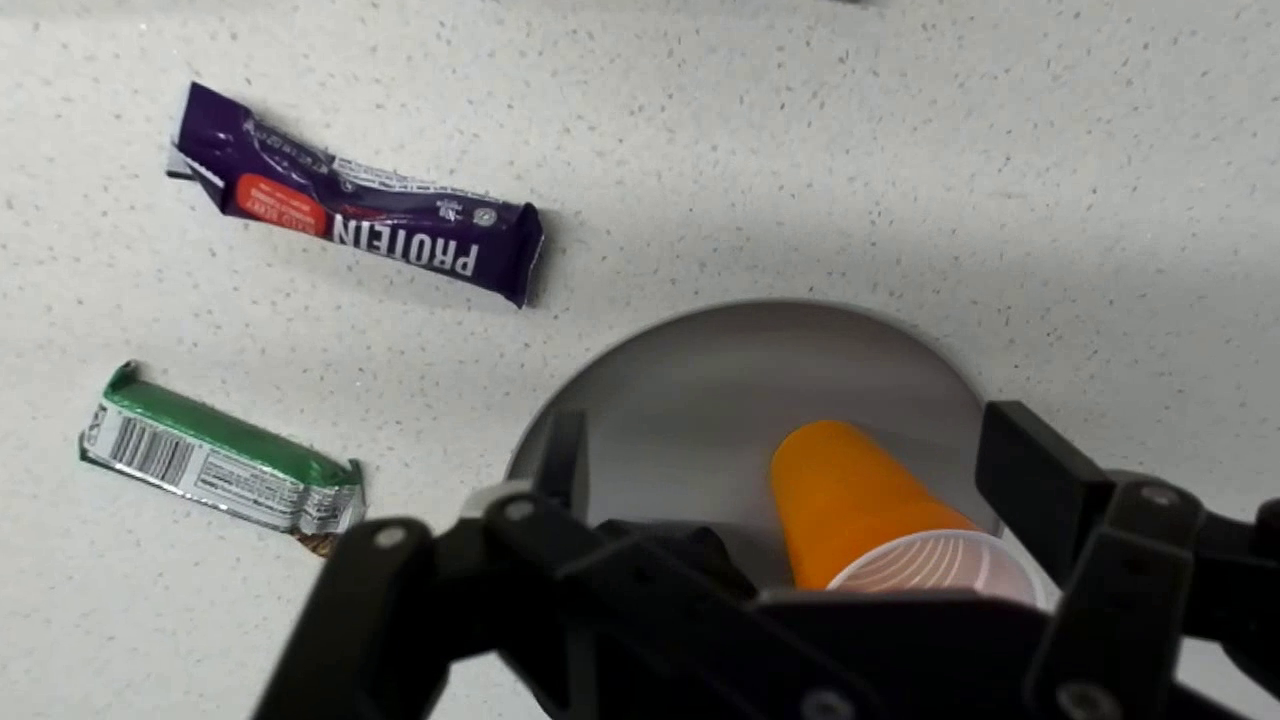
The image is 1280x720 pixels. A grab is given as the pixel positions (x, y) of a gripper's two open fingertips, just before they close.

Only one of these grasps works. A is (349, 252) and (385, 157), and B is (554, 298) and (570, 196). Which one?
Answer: A

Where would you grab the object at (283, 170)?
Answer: [[356, 258], [382, 152]]

